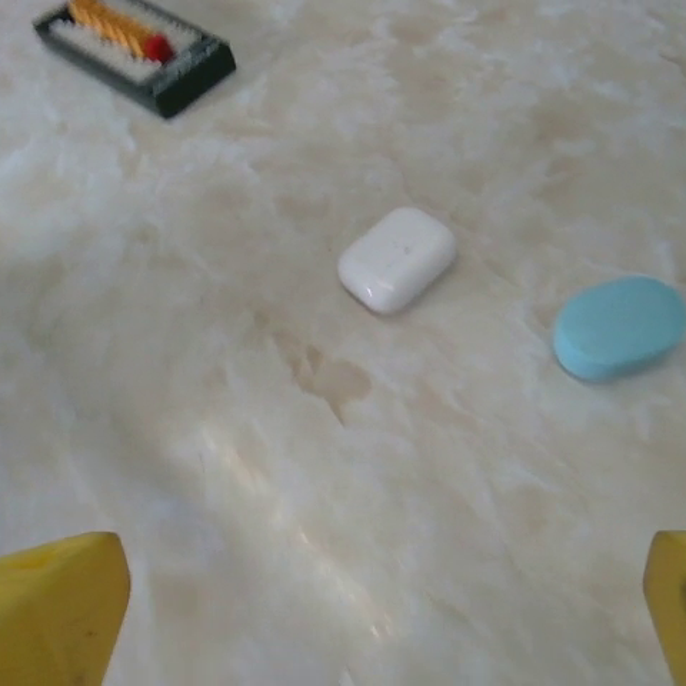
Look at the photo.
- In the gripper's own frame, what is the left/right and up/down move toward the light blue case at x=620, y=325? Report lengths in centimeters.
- 10.5 centimeters to the right, 2.7 centimeters down
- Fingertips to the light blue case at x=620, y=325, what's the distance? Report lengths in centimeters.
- 19.3 centimeters
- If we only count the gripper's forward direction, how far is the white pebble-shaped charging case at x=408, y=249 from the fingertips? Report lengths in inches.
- 8.2 inches
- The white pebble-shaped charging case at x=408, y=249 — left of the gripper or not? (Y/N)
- N
